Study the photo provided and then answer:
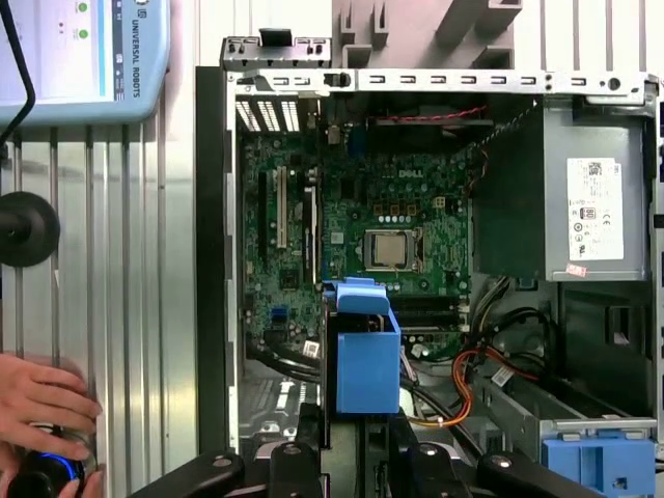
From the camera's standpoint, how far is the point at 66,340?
17.85 inches

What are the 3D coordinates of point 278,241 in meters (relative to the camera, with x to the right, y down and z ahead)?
(-0.056, -0.013, 0.428)

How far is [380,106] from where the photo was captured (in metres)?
0.316

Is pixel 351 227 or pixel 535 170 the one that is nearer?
pixel 535 170

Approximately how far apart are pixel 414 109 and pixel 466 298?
0.223m

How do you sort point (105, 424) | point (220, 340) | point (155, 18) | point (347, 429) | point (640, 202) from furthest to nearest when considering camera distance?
1. point (105, 424)
2. point (155, 18)
3. point (640, 202)
4. point (220, 340)
5. point (347, 429)

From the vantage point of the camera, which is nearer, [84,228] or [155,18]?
[155,18]

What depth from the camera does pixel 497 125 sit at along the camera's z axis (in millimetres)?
374

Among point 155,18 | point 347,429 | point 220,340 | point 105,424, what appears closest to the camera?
point 347,429

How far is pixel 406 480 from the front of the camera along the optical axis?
0.354 ft

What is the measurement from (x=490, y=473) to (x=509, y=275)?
11.73 inches

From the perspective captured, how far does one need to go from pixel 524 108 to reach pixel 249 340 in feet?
1.097

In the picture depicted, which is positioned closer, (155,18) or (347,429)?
(347,429)

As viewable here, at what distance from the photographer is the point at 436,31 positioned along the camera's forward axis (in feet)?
1.507

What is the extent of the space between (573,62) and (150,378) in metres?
0.605

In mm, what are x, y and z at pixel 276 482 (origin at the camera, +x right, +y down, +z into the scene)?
(-13, 52, 92)

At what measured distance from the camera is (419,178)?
1.469 feet

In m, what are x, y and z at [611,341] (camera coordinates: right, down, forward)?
(0.215, 0.068, 0.312)

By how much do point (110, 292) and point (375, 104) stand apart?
35.1 centimetres

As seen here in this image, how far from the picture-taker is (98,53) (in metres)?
0.421

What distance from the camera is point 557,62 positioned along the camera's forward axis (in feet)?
1.550

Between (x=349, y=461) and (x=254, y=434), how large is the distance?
7.52 inches

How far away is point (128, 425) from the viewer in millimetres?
456
